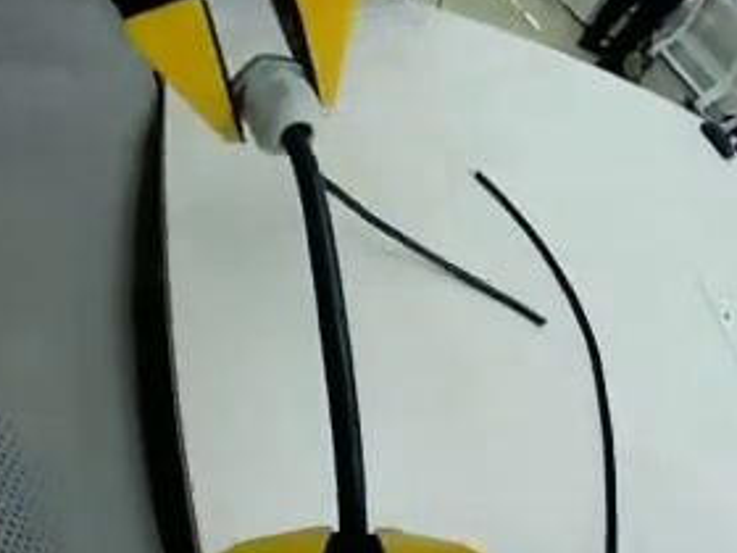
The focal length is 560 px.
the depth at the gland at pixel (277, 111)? 141 millimeters
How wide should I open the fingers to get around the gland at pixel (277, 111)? 20 millimeters
